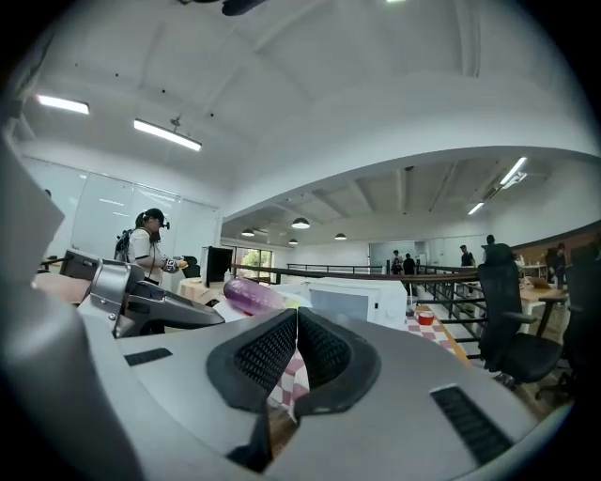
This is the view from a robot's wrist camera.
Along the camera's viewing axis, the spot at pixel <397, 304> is 0.41 m out.
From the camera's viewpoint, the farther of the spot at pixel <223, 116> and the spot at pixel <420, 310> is the spot at pixel <223, 116>.
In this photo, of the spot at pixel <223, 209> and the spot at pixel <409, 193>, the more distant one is the spot at pixel <409, 193>.
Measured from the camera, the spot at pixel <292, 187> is 2.05 m away.
